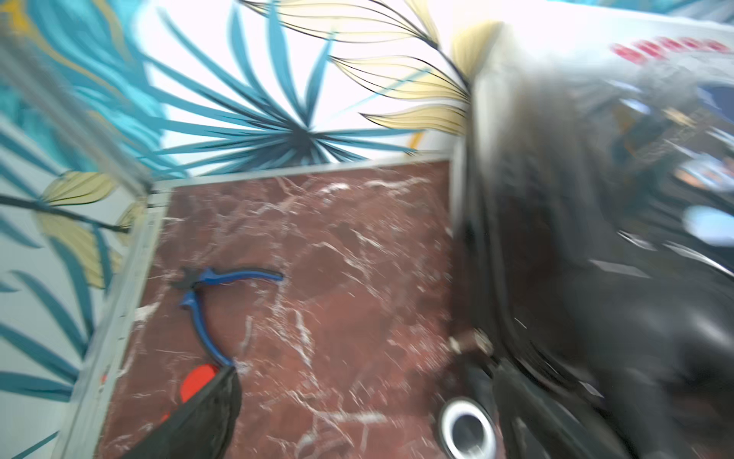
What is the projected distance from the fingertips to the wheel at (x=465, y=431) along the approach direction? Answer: It's 9.9 centimeters.
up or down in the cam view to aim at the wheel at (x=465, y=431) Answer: I'd say down.
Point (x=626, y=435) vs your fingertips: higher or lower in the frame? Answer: Point (x=626, y=435) is lower in the frame.
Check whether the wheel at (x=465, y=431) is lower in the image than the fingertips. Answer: Yes.
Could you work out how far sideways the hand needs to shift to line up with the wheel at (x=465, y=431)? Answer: 11.2 centimeters to the right to line up with the wheel at (x=465, y=431).
